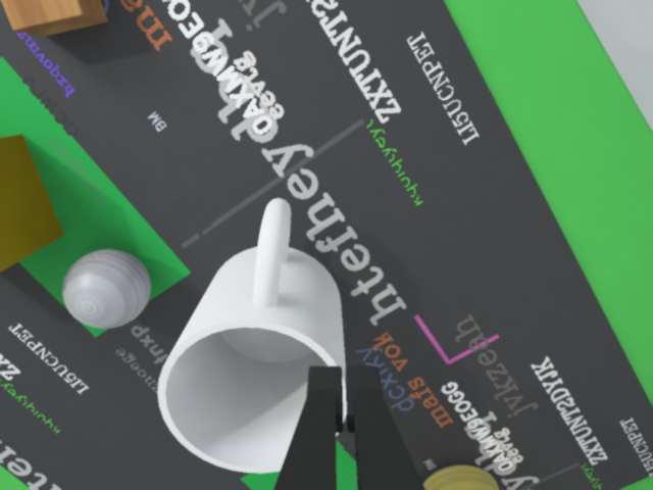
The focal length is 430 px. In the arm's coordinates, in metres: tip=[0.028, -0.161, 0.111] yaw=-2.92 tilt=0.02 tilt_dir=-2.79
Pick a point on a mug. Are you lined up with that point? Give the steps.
Mug: at (253, 370)
Going straight down, the gripper lands at: (336, 254)
Offset right in the image: about -0.047 m
Offset up in the image: about -0.065 m
Image right, in the arm's axes = (cos(yaw), sin(yaw)) = (cos(-2.92), sin(-2.92)) = (-0.976, -0.220)
Image up, in the arm's axes = (-sin(yaw), cos(yaw)) = (0.220, -0.976)
Move = offset right * image right + offset up * image up = -0.047 * (-0.976, -0.220) + (-0.065) * (0.220, -0.976) = (0.032, 0.074) m
New position = tip + move = (0.028, -0.161) + (0.032, 0.074) = (0.060, -0.087) m
Length of the move = sqrt(0.032^2 + 0.074^2) = 0.081 m
Lined up (within 0.02 m)? 0.081 >= 0.02, so no
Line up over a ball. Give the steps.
Ball: at (106, 288)
Going straight down, the gripper lands at: (336, 254)
Offset right in the image: about -0.107 m
Offset up in the image: about -0.003 m
Image right, in the arm's axes = (cos(yaw), sin(yaw)) = (cos(-2.92), sin(-2.92)) = (-0.976, -0.220)
Image up, in the arm's axes = (-sin(yaw), cos(yaw)) = (0.220, -0.976)
Move = offset right * image right + offset up * image up = -0.107 * (-0.976, -0.220) + (-0.003) * (0.220, -0.976) = (0.104, 0.026) m
New position = tip + move = (0.028, -0.161) + (0.104, 0.026) = (0.132, -0.135) m
Length of the move = sqrt(0.104^2 + 0.026^2) = 0.107 m
Lined up before the move (within 0.02 m)? 0.107 >= 0.02, so no
